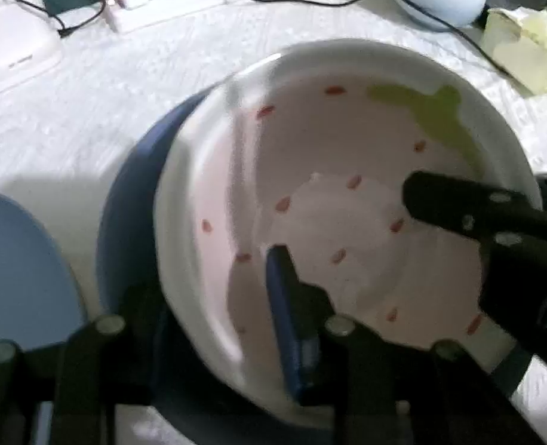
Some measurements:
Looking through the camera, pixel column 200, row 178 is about 11.2 cm away.
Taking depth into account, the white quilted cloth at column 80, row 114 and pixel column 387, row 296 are 25.8 cm apart.
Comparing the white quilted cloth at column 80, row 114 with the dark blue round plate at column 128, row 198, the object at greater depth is the white quilted cloth.
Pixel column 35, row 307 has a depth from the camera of 15.6 cm.
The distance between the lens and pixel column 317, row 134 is 14.0 cm.
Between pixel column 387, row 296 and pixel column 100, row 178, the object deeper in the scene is pixel column 100, row 178.
